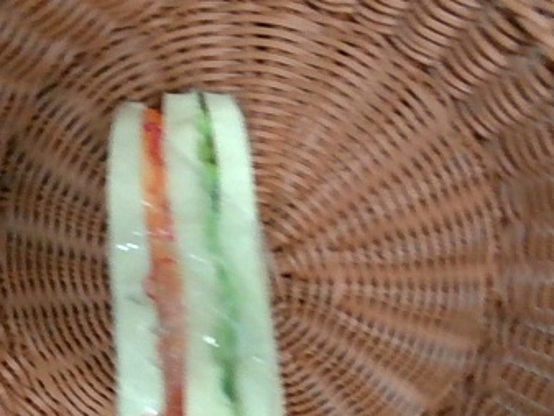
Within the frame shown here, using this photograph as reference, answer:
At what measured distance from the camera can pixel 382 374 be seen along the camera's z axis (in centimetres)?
28.0

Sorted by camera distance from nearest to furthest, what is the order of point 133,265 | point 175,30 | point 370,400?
point 133,265 → point 175,30 → point 370,400

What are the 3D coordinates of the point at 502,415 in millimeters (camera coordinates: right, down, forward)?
(92, 86, 265)

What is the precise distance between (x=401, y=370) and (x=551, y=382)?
5.9cm

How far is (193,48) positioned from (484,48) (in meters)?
0.11

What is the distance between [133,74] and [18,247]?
9.0cm

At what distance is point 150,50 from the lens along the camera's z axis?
25.8 centimetres

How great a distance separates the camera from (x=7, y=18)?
0.22m

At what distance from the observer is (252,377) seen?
19.7 centimetres

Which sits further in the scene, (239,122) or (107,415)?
(107,415)

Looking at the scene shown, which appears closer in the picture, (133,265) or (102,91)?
(133,265)

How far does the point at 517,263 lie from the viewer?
267 mm

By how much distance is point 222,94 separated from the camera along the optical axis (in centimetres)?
26.1

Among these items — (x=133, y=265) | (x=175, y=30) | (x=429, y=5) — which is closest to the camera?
(x=133, y=265)

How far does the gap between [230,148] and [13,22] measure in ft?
0.30

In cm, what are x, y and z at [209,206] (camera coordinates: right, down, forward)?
(-2.4, 0.0, 22.3)

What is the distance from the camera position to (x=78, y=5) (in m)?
0.24

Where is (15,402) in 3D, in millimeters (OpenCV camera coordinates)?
(-118, 87, 273)

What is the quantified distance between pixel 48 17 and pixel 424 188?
0.526ft

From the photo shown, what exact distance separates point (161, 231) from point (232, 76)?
0.08 meters

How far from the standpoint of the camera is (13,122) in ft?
0.85

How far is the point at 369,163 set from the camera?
0.26 m
